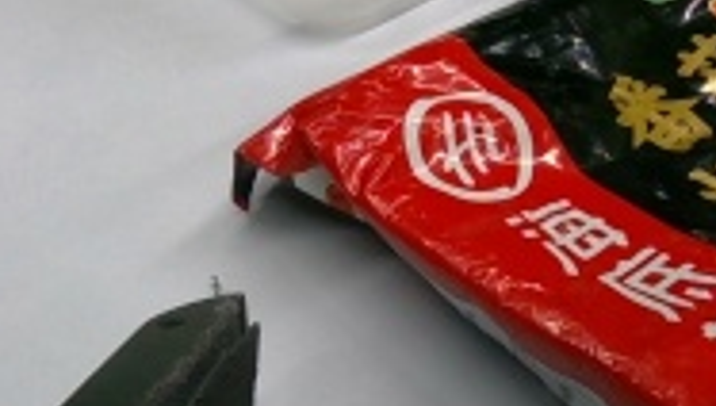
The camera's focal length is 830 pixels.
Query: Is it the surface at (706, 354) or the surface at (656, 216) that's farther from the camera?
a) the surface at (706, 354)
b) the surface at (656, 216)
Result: b
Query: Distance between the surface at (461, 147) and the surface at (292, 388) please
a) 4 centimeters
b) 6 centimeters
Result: b
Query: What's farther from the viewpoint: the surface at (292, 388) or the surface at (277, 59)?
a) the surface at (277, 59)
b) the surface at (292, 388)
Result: a
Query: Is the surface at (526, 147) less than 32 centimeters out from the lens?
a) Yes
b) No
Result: a
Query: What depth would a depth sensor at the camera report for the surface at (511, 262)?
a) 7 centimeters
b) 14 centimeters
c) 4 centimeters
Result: b
